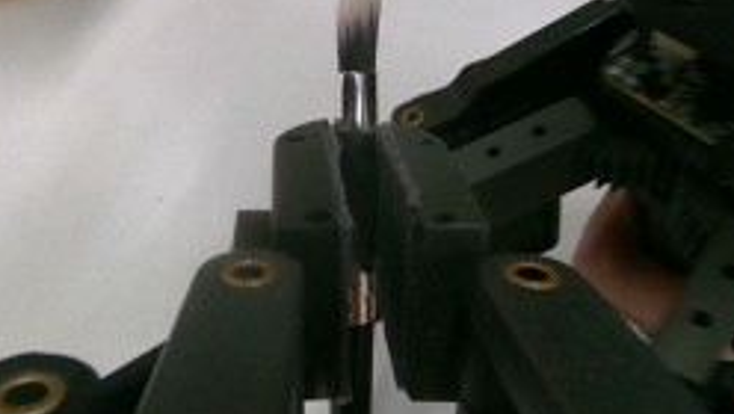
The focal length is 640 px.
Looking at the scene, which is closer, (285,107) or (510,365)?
(510,365)

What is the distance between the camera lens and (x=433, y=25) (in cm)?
30.8

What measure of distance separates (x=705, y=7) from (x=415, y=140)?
59 mm

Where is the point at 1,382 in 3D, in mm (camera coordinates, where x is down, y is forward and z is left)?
(17, 58, 35)

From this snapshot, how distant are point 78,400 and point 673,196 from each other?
121mm

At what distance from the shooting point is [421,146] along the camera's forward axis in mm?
107

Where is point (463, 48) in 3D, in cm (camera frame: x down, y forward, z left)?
(-7.3, 30.5, -4.4)

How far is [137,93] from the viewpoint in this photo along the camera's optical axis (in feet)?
0.771

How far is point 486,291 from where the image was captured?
0.074 metres

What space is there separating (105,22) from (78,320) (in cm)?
12.4

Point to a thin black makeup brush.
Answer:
(359,19)

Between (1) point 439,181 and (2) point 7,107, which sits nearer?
(1) point 439,181

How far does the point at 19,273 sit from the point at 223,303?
0.150m

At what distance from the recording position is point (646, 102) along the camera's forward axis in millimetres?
129

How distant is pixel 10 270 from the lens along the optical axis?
188 mm

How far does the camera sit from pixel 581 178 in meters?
0.148

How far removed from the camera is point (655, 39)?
0.456 ft

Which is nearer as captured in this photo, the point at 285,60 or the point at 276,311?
the point at 276,311
